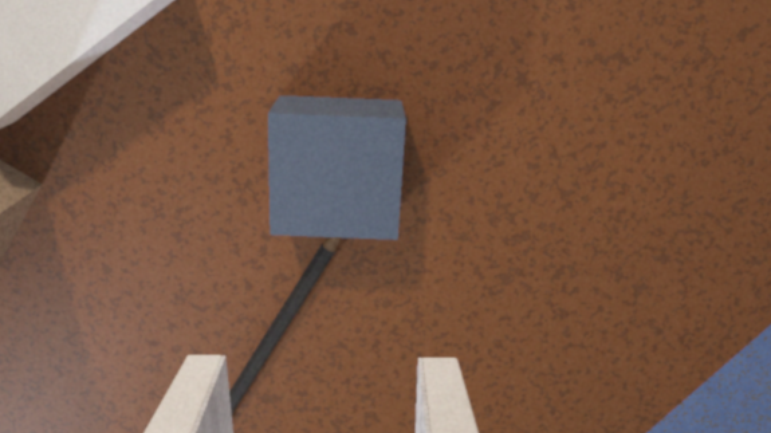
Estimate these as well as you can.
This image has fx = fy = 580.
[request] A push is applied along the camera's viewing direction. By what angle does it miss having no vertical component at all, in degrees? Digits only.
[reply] 66
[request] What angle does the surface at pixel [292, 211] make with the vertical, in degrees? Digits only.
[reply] 90
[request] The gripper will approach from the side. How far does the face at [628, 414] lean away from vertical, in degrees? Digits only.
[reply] 90
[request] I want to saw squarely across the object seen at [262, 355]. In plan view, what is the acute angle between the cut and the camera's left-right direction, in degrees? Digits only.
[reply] 35
